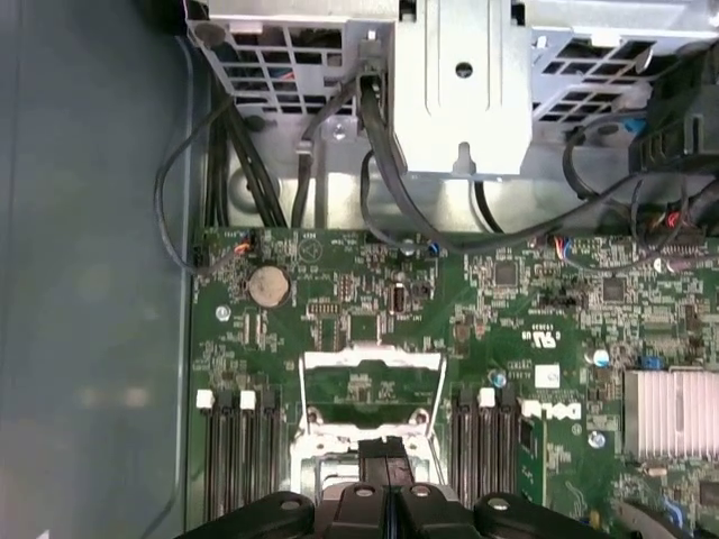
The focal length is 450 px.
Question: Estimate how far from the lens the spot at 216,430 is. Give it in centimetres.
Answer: 22.1

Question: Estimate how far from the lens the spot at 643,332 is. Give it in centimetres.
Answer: 23.4

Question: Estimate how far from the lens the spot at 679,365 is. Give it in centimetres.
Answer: 23.3

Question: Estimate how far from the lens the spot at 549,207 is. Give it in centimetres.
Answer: 24.8

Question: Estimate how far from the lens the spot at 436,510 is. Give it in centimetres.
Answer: 9.9

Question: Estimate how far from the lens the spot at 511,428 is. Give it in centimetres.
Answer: 22.4

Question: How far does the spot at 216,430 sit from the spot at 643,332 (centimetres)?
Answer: 22.7

